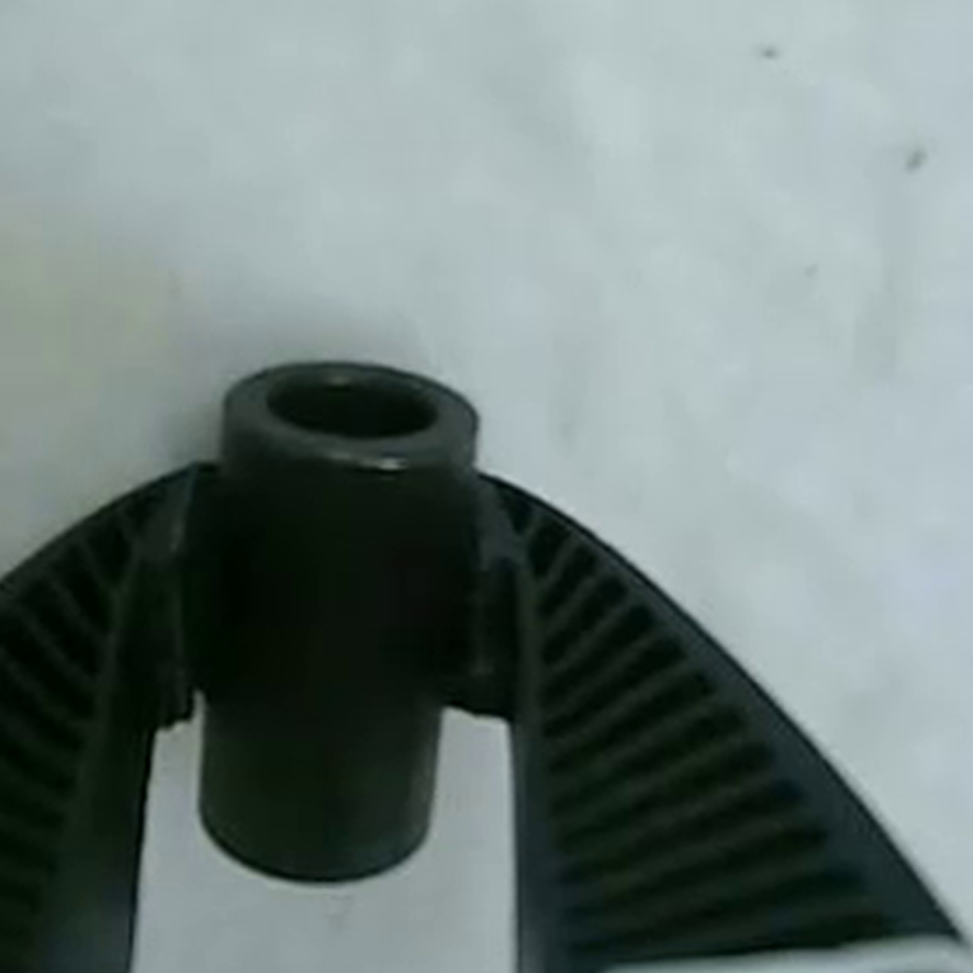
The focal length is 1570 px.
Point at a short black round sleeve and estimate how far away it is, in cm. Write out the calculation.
Position in the image: (334, 645)
Edge pixels: (344, 365), (344, 880)
Apparent size = 880 - 365 = 515 px
Real size ≈ 4.1 cm
Depth = focal length * real size / apparent size = 1570 * 4.1 / 515 = 12.5 cm
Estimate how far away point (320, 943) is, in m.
0.14
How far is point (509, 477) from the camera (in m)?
0.13
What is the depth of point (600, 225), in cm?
12.4
